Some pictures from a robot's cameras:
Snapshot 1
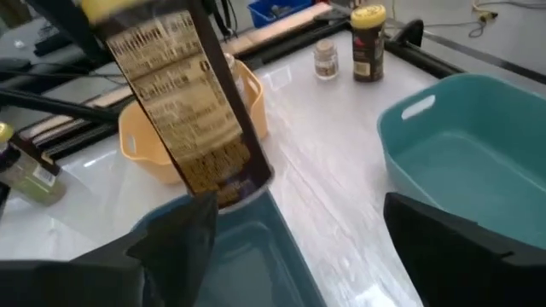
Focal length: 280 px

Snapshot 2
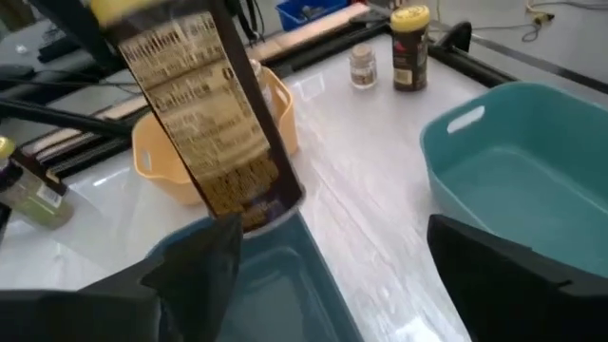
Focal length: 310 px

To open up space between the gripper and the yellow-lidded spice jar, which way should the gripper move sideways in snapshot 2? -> left
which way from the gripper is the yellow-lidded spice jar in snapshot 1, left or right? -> right
